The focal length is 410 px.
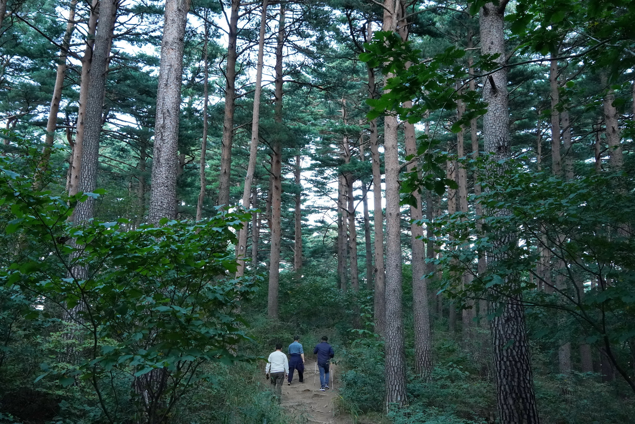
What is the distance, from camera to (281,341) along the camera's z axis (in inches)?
581

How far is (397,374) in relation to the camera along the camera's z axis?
29.6 feet

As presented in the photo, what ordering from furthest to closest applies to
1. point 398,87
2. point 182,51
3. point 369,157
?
1. point 369,157
2. point 182,51
3. point 398,87

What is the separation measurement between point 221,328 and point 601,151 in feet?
61.8

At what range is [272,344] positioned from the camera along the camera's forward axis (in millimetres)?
14727

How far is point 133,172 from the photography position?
866 inches

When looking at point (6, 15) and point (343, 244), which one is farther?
point (343, 244)

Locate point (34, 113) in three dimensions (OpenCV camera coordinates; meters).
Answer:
(-12.50, -4.34, 17.97)

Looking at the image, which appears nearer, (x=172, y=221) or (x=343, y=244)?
(x=172, y=221)

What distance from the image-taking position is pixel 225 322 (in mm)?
3623

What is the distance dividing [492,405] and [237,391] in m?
6.14

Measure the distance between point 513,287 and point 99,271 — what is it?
669cm

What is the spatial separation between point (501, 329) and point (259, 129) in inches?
510

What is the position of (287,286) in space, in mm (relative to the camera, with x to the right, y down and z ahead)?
(-1568, 3821, 20953)

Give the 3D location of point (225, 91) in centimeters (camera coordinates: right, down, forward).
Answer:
(-331, -437, 1471)

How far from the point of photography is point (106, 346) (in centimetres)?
286

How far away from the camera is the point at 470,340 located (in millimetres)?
16141

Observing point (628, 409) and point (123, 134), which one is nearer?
point (628, 409)

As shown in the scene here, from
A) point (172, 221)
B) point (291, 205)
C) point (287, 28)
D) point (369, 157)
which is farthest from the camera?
point (291, 205)

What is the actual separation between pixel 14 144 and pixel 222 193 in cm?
1198

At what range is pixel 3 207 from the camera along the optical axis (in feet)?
19.7

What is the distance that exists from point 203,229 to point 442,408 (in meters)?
8.02

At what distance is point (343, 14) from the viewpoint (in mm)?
12945
